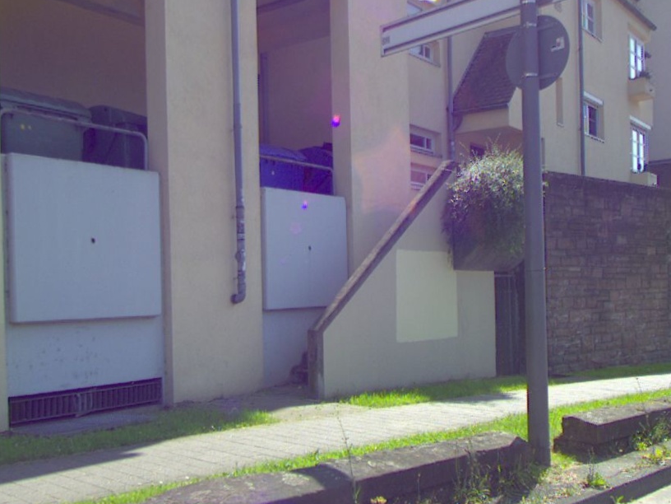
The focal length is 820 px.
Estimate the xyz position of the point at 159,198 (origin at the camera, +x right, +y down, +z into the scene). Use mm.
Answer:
(-2032, -582, 9232)

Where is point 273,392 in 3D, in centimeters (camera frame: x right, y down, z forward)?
(-81, 173, 1036)

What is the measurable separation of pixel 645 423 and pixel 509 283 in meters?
7.67

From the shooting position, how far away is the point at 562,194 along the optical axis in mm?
15614

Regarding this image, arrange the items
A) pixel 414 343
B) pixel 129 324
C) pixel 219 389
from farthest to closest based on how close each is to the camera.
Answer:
1. pixel 414 343
2. pixel 219 389
3. pixel 129 324

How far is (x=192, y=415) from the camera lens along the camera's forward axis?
852 cm

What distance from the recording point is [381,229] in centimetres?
1321

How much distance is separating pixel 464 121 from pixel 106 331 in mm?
11531

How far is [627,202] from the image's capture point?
17269mm

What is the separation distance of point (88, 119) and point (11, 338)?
3238 millimetres

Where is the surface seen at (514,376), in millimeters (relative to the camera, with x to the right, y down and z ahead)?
(2806, 1911, 13161)

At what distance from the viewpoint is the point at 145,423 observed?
25.8 feet

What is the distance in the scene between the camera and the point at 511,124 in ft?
58.9

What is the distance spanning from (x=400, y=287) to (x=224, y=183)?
319 centimetres

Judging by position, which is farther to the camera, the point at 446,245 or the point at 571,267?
the point at 571,267

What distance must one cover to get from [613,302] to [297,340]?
799 cm

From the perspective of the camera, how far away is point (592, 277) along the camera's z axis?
16.2m

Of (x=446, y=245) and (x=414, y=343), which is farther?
(x=446, y=245)

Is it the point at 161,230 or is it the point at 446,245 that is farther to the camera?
the point at 446,245

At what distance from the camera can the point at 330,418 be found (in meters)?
8.51

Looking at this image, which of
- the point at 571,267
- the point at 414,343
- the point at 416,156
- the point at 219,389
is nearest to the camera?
the point at 219,389

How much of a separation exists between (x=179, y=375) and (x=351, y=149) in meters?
4.80

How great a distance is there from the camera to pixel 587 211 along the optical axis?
16.2 metres
